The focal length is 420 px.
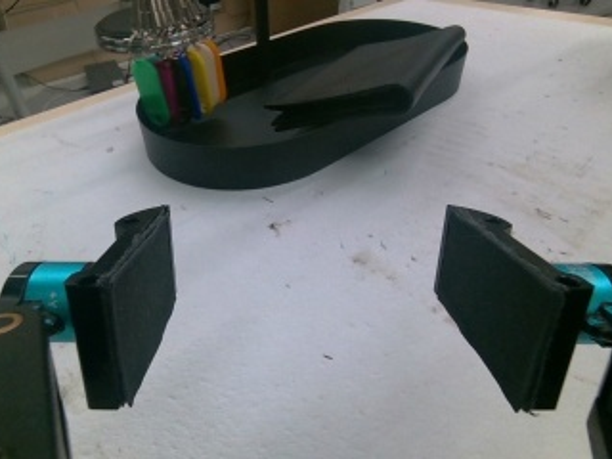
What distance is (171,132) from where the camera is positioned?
0.30 metres

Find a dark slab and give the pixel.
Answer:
[371, 77]

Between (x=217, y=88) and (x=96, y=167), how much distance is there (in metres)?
0.10

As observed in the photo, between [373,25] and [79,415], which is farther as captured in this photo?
[373,25]

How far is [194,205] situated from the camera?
9.46 inches

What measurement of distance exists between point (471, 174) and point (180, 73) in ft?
0.65

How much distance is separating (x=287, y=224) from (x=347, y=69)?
5.49 inches

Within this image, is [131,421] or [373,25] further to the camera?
[373,25]

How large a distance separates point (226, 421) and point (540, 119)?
30.4cm

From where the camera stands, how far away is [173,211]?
0.774 ft

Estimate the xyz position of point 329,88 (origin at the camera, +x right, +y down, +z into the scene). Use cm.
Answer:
(1.5, -8.8, 26.2)

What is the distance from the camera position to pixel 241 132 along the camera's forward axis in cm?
30.6

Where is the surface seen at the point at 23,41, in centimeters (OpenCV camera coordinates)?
(-101.4, -68.0, 139.0)

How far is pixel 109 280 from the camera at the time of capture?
0.222 feet

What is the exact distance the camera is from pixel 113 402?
0.07m

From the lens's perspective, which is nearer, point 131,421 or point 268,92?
point 131,421

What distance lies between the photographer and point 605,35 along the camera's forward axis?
0.47 metres

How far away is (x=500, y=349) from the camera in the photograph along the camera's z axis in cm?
8.5
